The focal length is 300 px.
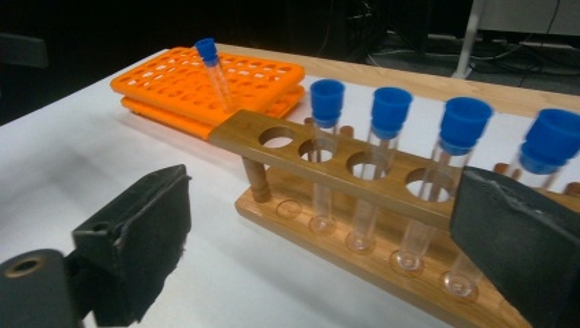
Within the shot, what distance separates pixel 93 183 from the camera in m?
0.314

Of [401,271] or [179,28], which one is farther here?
[179,28]

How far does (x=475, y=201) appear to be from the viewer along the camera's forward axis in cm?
8.0

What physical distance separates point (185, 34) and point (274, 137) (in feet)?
4.598

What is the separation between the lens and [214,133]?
0.643 ft

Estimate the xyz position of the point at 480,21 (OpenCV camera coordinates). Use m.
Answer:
(0.897, -0.668, 1.382)

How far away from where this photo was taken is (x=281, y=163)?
168 mm

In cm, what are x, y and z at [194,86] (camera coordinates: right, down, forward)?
(-10.9, -8.9, 34.4)

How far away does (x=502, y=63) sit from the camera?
5.241 feet

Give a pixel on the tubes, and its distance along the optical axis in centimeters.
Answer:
[390,108], 12.1 centimeters

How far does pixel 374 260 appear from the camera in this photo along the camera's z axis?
0.189 meters

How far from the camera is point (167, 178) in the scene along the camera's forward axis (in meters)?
0.079

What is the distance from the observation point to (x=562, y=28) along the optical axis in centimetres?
123.7

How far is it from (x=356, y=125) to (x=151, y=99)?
23.8cm

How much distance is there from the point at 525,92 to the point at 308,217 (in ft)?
1.092

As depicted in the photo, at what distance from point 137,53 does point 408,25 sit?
1.408 metres

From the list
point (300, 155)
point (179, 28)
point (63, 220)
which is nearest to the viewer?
point (300, 155)

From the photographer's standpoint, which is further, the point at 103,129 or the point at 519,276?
the point at 103,129
